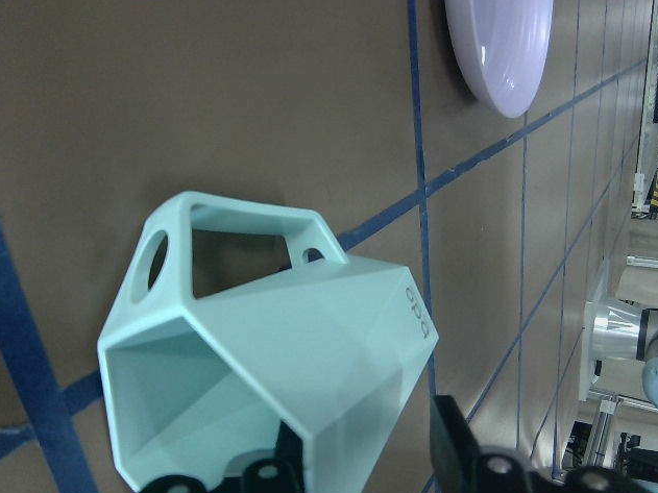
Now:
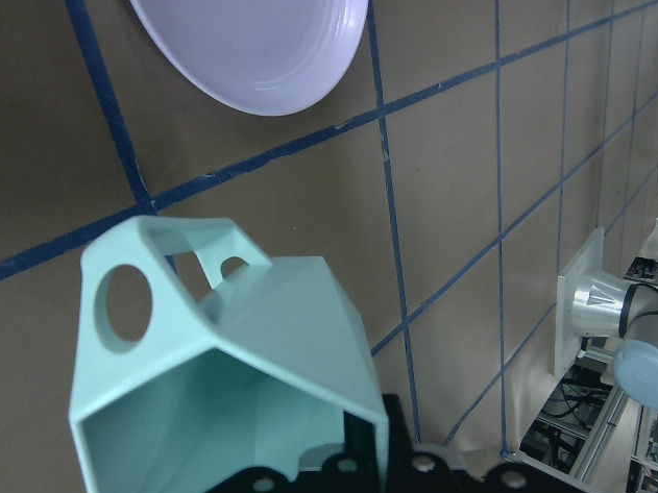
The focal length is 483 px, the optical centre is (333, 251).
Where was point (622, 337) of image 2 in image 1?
[640, 358]
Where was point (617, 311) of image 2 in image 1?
[634, 334]
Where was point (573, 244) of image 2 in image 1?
[592, 274]
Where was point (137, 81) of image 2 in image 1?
[429, 76]
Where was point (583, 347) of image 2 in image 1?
[598, 373]
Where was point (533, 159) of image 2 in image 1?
[580, 191]
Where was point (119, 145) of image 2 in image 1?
[416, 132]
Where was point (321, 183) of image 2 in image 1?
[495, 190]
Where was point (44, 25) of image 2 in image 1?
[397, 15]
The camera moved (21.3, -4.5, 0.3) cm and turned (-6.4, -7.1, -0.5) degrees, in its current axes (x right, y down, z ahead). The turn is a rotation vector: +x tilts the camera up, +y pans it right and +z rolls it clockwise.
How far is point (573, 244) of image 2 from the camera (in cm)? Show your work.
Same point in image 1: (592, 274)
Lens distortion: small
Without the rotation = (592, 274) rotated by (6.4, 7.1, 0.5) degrees = (675, 222)
Shift in x = 675 - 573 = 102 px
Pixels from centre = 675 - 333 = 342 px
Depth = (focal length · move right - pixels from centre · move ahead) / shift = (483 · 21.3 - 342 · 0.3) / 102 = (10287.9 - 102.6) / 102 = 10185.3 / 102 = 99.9 cm
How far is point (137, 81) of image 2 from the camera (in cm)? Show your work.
Same point in image 1: (429, 76)
Lens distortion: small
Without the rotation = (429, 76) rotated by (6.4, 7.1, 0.5) degrees = (502, 6)
Shift in x = 502 - 137 = 365 px
Pixels from centre = 502 - 333 = 169 px
Depth = (focal length · move right - pixels from centre · move ahead) / shift = (483 · 21.3 - 169 · 0.3) / 365 = (10287.9 - 50.7) / 365 = 10237.2 / 365 = 28.0 cm
